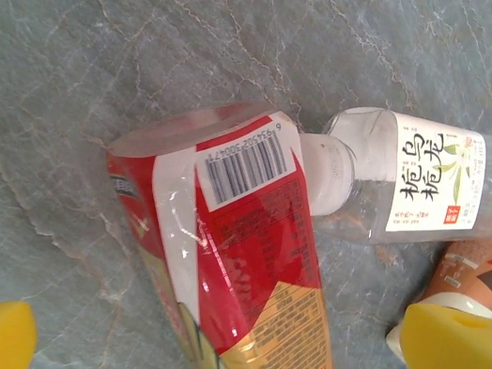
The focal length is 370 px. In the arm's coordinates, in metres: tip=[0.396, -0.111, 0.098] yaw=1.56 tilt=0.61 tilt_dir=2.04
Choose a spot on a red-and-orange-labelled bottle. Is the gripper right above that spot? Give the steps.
Red-and-orange-labelled bottle: pixel (236, 278)
Spot straight below the gripper: (163, 275)
Offset right in the image ≈ 0.019 m
Offset up in the image ≈ -0.001 m
Image right, in the arm's axes = (cos(yaw), sin(yaw)) = (cos(1.56), sin(1.56)) = (0.011, 1.000)
Image up, in the arm's axes = (-sin(yaw), cos(yaw)) = (-1.000, 0.011)
Move = offset right × image right + offset up × image up = 0.019 × (0.011, 1.000) + (-0.001) × (-1.000, 0.011) = (0.001, 0.019) m
Goal = tip + move = (0.396, -0.111) + (0.001, 0.019) = (0.397, -0.092) m
Distance to move = √(0.001² + 0.019²) = 0.019 m
Lined up (within 0.02 m)? 0.019 < 0.02, so yes
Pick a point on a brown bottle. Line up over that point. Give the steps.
Brown bottle: pixel (470, 269)
Spot straight below the gripper: (163, 275)
Offset right in the image ≈ 0.244 m
Offset up in the image ≈ -0.060 m
Image right, in the arm's axes = (cos(yaw), sin(yaw)) = (cos(1.56), sin(1.56)) = (0.011, 1.000)
Image up, in the arm's axes = (-sin(yaw), cos(yaw)) = (-1.000, 0.011)
Move = offset right × image right + offset up × image up = 0.244 × (0.011, 1.000) + (-0.060) × (-1.000, 0.011) = (0.063, 0.243) m
Goal = tip + move = (0.396, -0.111) + (0.063, 0.243) = (0.459, 0.132) m
Distance to move = √(0.063² + 0.243²) = 0.251 m
Already lined up (within 0.02 m)? 0.251 ≥ 0.02, so no
